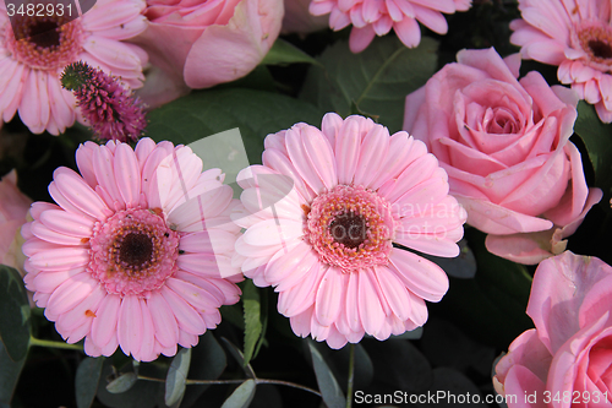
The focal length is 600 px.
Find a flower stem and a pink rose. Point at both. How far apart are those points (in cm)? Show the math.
Flower stem: pixel (239, 381), depth ≈ 24.7 cm
Pink rose: pixel (504, 152), depth ≈ 24.1 cm
Difference in the image plane ≈ 14.1 cm
Depth difference = 24.7 - 24.1 = 0.6 cm
Straight-line distance = √(difference in the image plane² + depth difference²) = √(14.1² + 0.6²) = 14.1 cm
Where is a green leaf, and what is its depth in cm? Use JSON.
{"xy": [230, 117], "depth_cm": 27.7}
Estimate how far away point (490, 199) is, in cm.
24.6
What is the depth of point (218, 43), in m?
0.26
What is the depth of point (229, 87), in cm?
29.4
